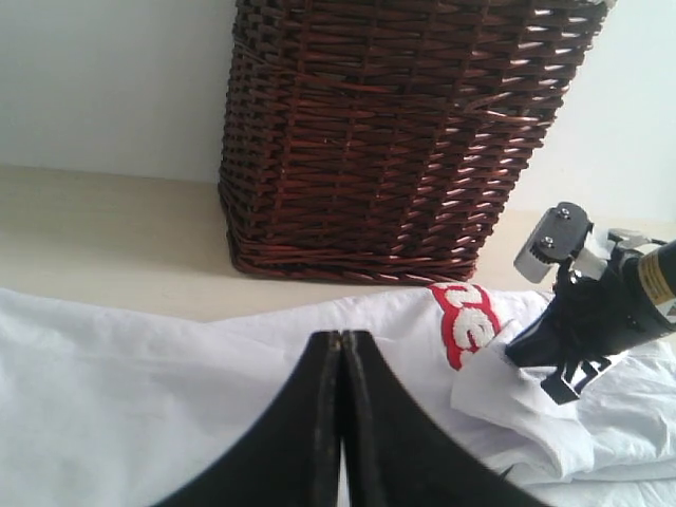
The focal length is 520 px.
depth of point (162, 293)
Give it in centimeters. 45.9
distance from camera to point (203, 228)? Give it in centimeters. 57.7
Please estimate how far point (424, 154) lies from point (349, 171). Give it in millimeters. 71
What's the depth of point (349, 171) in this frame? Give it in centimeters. 47.5
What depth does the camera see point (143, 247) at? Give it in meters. 0.516
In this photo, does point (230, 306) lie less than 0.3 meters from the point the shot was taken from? no
